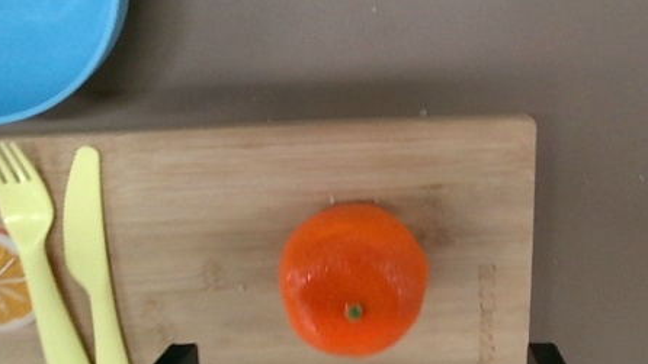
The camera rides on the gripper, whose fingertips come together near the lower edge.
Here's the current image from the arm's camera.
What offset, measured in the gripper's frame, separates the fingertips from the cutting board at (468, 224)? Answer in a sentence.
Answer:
For the jaws to reach the cutting board at (468, 224), they need to travel 4.8 cm to the right, 0.5 cm up and 15.1 cm forward.
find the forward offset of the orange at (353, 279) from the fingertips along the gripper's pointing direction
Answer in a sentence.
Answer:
The approach depth from the fingertips to the orange at (353, 279) is about 9.3 cm.
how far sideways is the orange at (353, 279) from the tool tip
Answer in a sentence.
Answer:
Taken left-right from the claw, the orange at (353, 279) is located 1.1 cm to the left.
